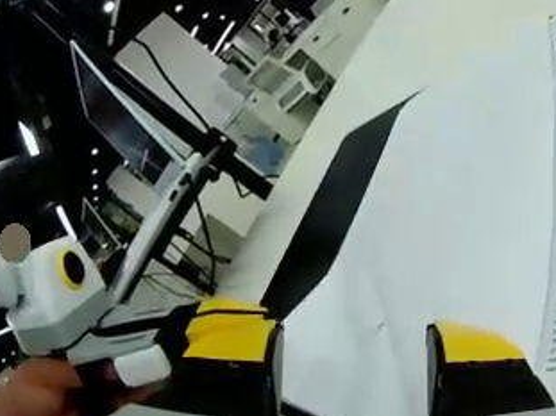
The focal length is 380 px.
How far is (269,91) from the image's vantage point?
335.8cm

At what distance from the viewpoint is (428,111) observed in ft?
1.006

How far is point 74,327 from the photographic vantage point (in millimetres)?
215

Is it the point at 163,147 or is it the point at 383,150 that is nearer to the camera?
the point at 383,150

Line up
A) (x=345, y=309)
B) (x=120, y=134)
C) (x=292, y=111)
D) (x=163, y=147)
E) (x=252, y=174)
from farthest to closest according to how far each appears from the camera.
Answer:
(x=292, y=111)
(x=252, y=174)
(x=120, y=134)
(x=163, y=147)
(x=345, y=309)

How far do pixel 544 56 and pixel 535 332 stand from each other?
18.9 cm

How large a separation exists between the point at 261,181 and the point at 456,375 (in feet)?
2.072

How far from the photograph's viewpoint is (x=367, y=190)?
12.69 inches

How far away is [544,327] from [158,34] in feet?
17.257

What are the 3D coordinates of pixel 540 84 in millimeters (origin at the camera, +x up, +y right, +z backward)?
(73, 158, -180)

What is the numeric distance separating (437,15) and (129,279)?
0.569m

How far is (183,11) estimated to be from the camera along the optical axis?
195.72 inches

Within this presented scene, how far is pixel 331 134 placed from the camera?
0.530 metres

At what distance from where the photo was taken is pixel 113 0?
3.434m

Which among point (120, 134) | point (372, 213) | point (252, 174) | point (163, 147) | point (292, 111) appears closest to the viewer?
point (372, 213)

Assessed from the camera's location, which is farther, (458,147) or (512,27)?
(512,27)

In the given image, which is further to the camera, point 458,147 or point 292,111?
point 292,111

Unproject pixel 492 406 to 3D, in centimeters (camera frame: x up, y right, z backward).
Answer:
(-4.5, 4.3, -6.4)

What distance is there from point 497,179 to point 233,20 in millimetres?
5740

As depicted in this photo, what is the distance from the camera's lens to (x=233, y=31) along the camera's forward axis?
520.7cm

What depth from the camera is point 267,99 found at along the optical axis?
3.434 meters

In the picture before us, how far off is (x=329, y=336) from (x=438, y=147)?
154 mm

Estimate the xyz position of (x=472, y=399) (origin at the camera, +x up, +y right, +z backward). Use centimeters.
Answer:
(-4.4, 4.1, -6.8)
